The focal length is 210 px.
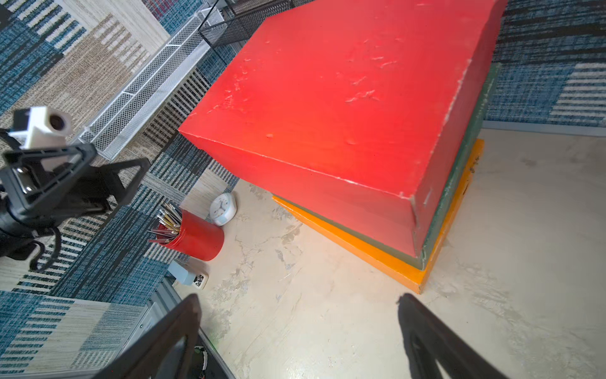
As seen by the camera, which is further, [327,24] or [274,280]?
[274,280]

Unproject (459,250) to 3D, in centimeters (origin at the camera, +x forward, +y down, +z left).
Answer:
(39.4, 10.9, -29.5)

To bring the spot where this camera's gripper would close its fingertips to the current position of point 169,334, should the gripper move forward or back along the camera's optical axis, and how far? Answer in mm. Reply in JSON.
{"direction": "back", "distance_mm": 21}

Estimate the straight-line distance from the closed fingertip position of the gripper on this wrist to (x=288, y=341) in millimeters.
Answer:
443

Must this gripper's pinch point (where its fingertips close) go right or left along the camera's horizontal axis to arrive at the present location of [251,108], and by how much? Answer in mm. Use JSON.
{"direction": "left", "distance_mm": 57}

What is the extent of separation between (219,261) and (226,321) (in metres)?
0.161

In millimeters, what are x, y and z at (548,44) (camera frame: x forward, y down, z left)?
(354, -223, -416)

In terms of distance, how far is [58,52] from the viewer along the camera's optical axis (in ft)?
1.477

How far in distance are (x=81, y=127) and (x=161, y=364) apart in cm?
66.0

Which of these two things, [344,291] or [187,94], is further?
[187,94]

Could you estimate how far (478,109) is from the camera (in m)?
0.252

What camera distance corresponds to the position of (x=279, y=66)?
267 mm

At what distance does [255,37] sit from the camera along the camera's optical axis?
359mm

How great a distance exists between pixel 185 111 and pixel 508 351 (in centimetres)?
86.3

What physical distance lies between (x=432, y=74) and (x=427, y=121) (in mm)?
40

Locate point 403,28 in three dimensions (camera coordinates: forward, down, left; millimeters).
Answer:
(187, -131, -91)

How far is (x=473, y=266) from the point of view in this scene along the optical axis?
37.4 cm

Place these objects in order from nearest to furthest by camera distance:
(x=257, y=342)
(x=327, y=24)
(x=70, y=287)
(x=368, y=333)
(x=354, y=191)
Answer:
(x=354, y=191)
(x=327, y=24)
(x=368, y=333)
(x=257, y=342)
(x=70, y=287)

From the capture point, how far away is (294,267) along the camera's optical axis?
530 mm

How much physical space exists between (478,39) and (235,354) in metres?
0.635

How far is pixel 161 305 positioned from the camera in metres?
0.681

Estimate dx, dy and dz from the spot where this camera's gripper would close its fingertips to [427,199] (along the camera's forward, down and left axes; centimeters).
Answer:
(5.0, -4.3, -8.7)

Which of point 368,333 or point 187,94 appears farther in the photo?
point 187,94

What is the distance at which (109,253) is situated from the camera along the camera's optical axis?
23.80 inches

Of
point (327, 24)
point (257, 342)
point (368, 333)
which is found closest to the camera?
point (327, 24)

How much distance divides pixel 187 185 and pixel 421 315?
76.5 centimetres

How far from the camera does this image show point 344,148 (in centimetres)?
15.5
